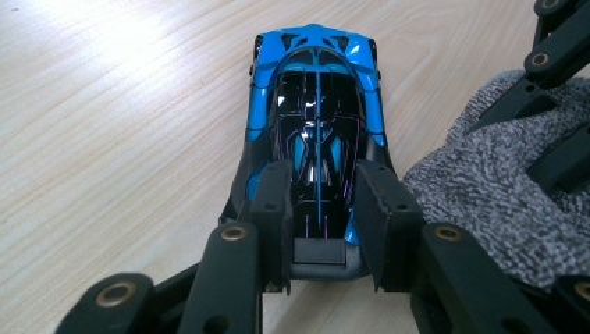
| closer to viewer the surface at x=287, y=184 vs the surface at x=270, y=135 | The surface at x=287, y=184 |
| larger camera distance the surface at x=159, y=49 or the surface at x=461, y=162 | The surface at x=159, y=49 |
| closer: the surface at x=221, y=241 or the surface at x=320, y=176 | The surface at x=221, y=241 |
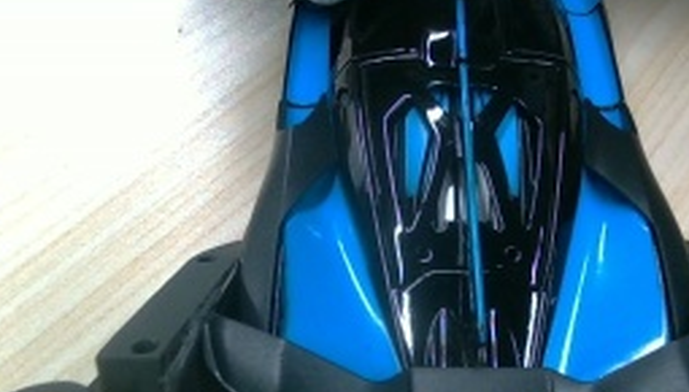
| closer to viewer the surface at x=668, y=90 vs the surface at x=325, y=20 | The surface at x=325, y=20 |
| larger camera distance the surface at x=176, y=139 or the surface at x=414, y=377 | The surface at x=176, y=139 |
